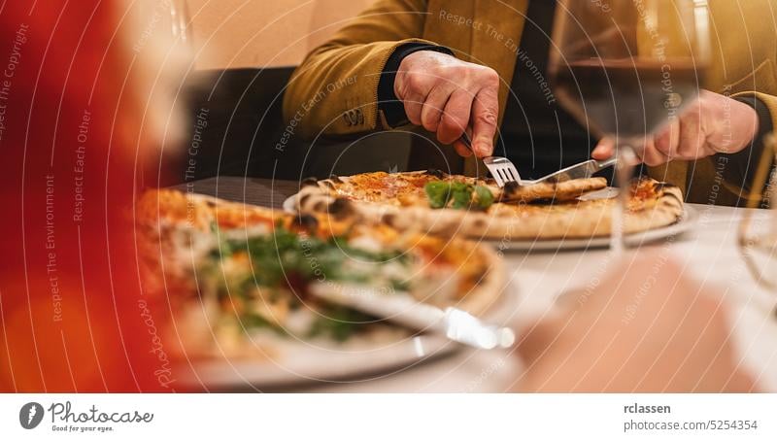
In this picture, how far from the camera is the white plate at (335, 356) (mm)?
It's 603mm away.
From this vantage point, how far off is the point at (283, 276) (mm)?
Roughly 619mm from the viewpoint.
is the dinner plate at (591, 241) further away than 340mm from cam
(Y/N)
Y
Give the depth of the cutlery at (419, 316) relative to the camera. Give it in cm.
61.4cm or so.
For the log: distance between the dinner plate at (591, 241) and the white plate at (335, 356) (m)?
About 0.200m.
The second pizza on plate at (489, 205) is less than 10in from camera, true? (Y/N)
N
